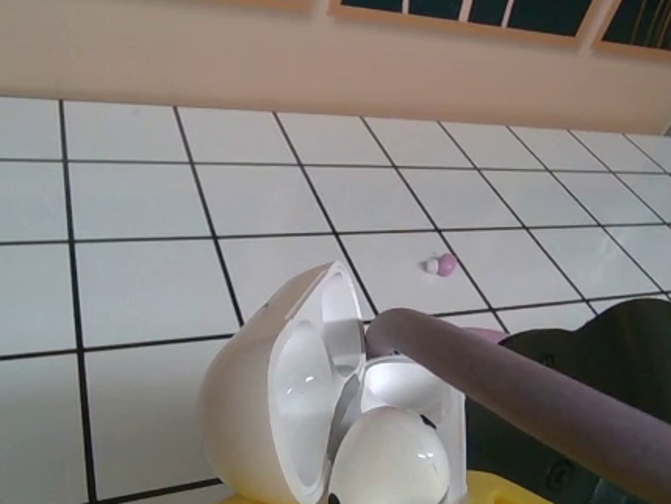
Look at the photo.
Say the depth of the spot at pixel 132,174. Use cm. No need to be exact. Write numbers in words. fifty-one centimetres
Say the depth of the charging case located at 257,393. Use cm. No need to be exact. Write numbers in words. seven centimetres
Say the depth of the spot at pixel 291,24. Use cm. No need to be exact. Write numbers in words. sixty-one centimetres
